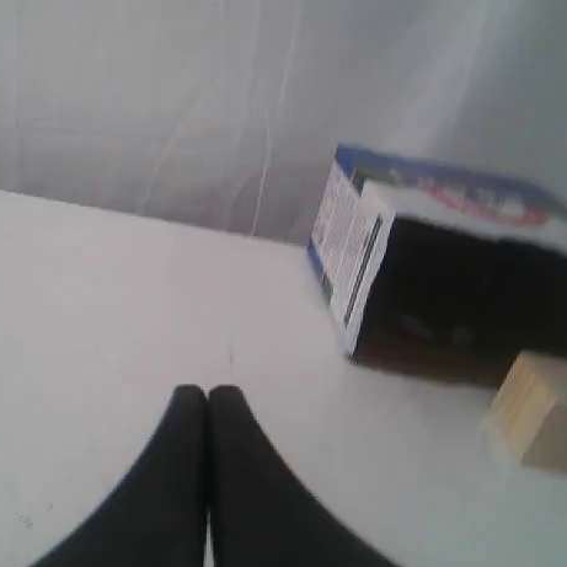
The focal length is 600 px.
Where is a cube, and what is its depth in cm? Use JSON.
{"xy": [545, 412], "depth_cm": 44.6}
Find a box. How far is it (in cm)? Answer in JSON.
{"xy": [445, 265], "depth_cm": 48.9}
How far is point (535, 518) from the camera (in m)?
0.396
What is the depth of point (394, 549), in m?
0.344
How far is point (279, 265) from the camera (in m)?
0.698
